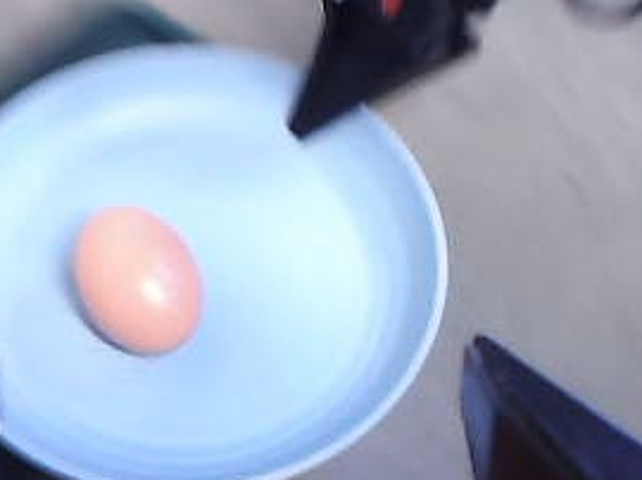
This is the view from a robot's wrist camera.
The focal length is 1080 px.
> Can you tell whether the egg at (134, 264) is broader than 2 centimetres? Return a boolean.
true
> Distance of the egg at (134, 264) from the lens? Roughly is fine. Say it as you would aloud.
forty-one centimetres
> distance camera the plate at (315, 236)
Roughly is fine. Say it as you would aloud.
forty-five centimetres
